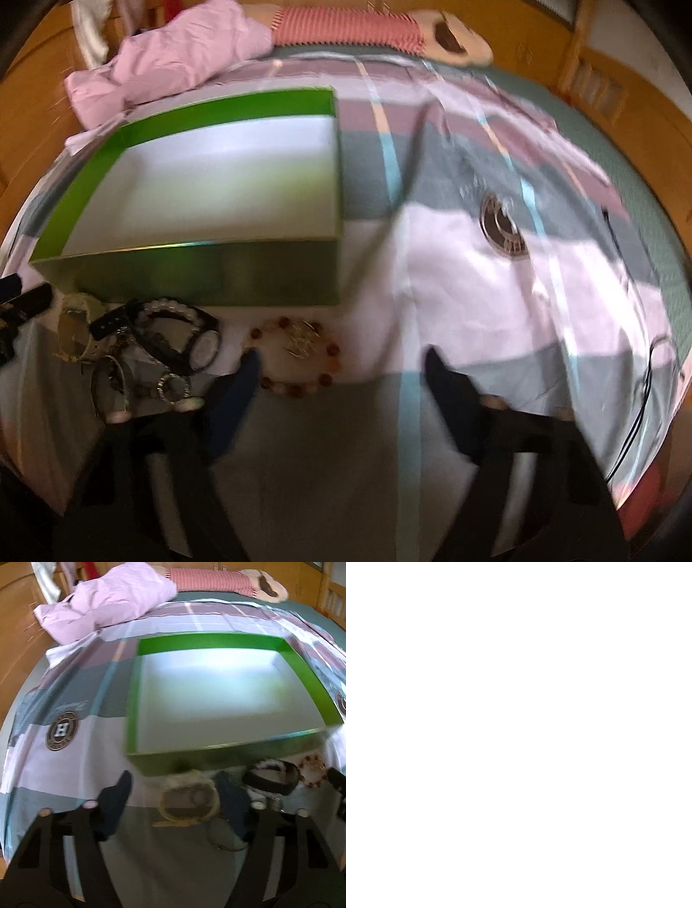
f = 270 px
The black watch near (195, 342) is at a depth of thirteen centimetres.
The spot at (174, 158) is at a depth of twenty-six centimetres.
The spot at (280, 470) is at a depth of twelve centimetres.
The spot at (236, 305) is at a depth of seventeen centimetres.
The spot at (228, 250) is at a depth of twelve centimetres.
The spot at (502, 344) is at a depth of seventeen centimetres.
